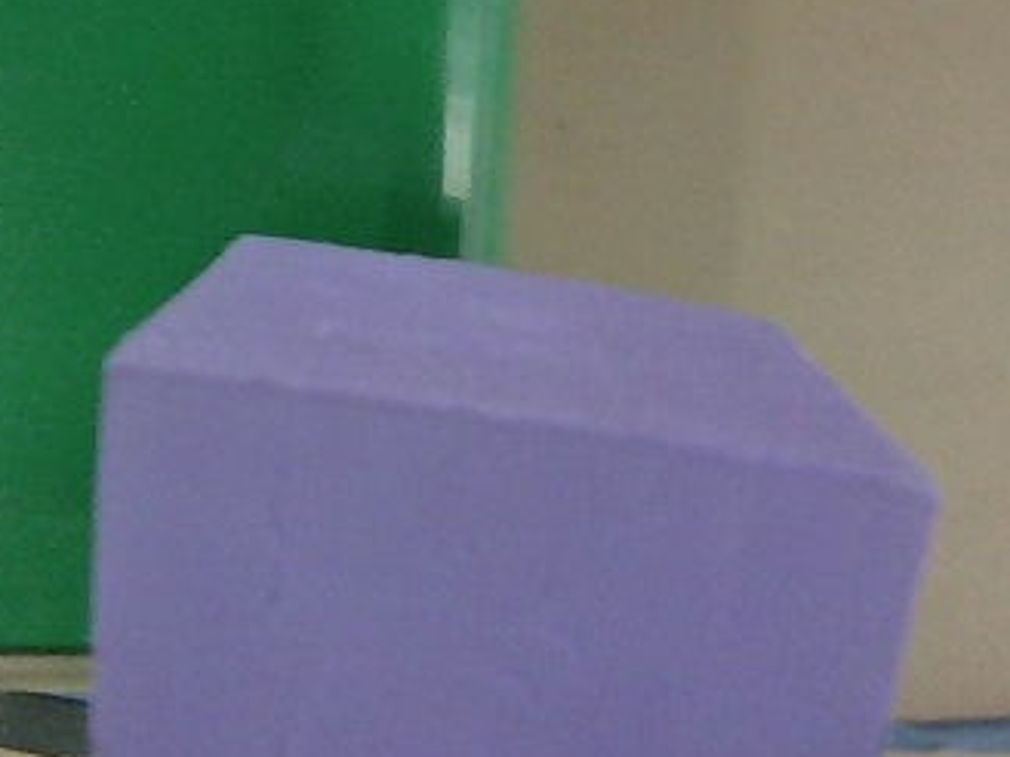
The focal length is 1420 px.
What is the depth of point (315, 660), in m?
0.109
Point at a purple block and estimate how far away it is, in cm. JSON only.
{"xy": [512, 580], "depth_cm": 10.6}
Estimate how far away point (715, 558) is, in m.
0.104
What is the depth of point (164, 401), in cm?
10.7
